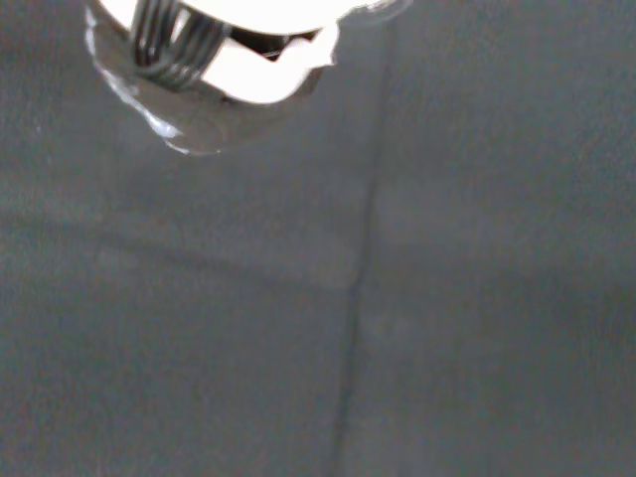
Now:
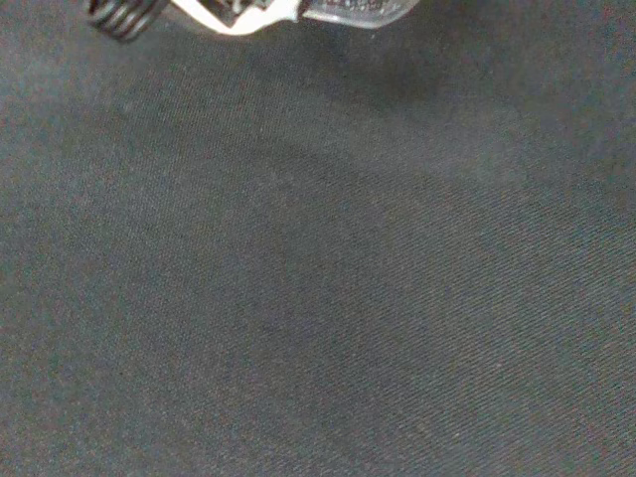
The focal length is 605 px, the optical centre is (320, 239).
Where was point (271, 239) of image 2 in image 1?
[105, 289]
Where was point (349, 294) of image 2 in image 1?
[149, 322]
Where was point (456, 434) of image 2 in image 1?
[203, 397]
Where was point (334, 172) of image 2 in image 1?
[146, 250]
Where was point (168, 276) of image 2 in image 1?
[41, 310]
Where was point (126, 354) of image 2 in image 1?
[14, 354]
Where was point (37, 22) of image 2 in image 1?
out of view
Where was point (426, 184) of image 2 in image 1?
[200, 259]
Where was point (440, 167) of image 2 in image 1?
[209, 250]
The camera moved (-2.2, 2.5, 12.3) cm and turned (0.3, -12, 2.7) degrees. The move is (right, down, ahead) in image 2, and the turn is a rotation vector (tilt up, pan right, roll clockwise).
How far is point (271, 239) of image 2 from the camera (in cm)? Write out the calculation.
Match in image 1: (105, 289)
Lens distortion: small
Without the rotation = (105, 289) rotated by (-0.3, 12, -2.7) degrees = (242, 296)
Disparity in y = 296 - 239 = 57 px
Pixels from centre = 296 - 239 = 57 px
Depth = (focal length · move down - pixels from centre · move ahead) / disparity = (605 · 2.5 - 57 · 12.3) / 57 = (1512.5 - 701.1) / 57 = 811.4 / 57 = 14.2 cm
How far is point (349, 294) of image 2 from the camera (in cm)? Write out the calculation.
Match in image 1: (149, 322)
Lens distortion: small
Without the rotation = (149, 322) rotated by (-0.3, 12, -2.7) degrees = (284, 327)
Disparity in x = 284 - 349 = -65 px
Pixels from centre = 284 - 320 = -36 px
Depth = (focal length · move right - pixels from centre · move ahead) / disparity = (605 · (-2.2) - (-36) · 12.3) / (-65) = (-1331 - (-442.8)) / (-65) = -888.2 / (-65) = 13.7 cm
